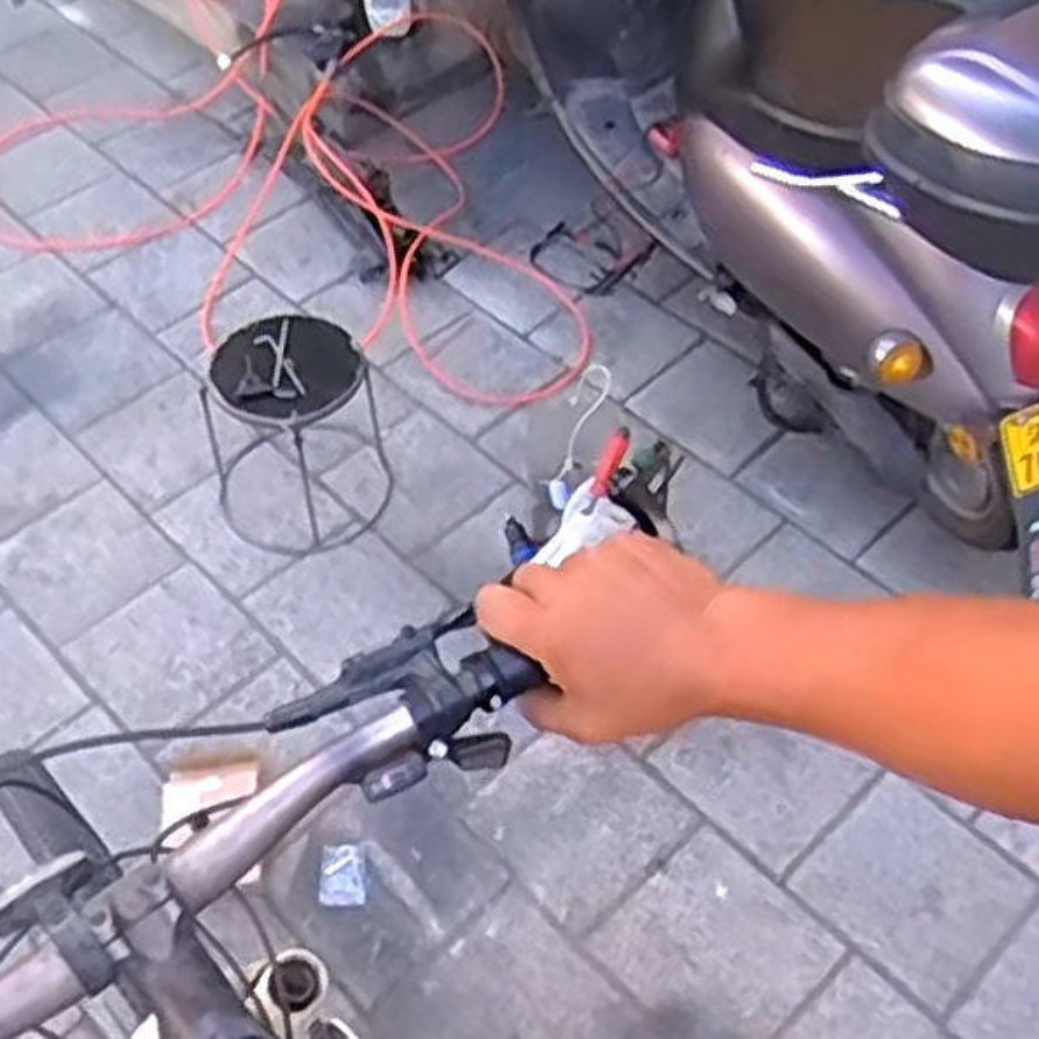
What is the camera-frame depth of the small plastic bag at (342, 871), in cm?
158.6
